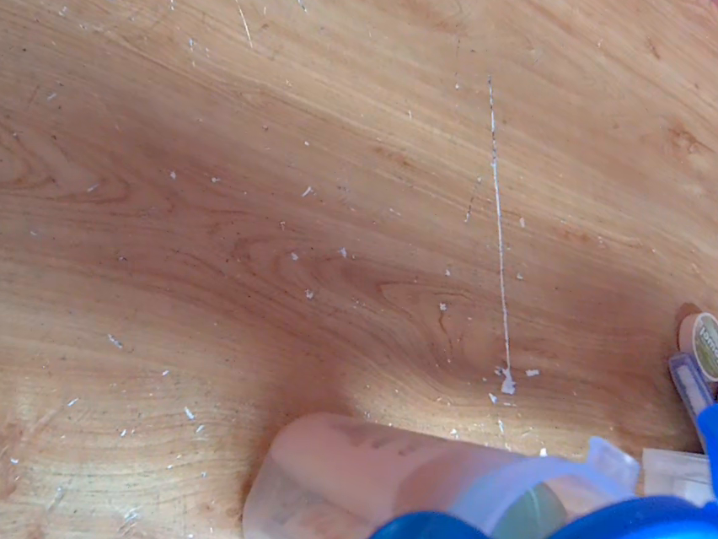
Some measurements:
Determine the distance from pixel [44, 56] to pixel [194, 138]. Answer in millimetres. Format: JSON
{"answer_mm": 65}
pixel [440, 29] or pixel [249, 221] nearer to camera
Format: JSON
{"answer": "pixel [249, 221]"}
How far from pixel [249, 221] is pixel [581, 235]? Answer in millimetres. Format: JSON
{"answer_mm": 229}
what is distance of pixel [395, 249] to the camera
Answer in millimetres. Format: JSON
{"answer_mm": 296}
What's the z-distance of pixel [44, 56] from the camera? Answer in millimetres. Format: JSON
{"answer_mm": 221}
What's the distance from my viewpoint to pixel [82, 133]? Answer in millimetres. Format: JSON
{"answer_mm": 223}
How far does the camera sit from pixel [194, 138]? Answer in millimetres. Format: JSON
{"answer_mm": 249}
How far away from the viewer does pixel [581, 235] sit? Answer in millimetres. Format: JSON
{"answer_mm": 379}
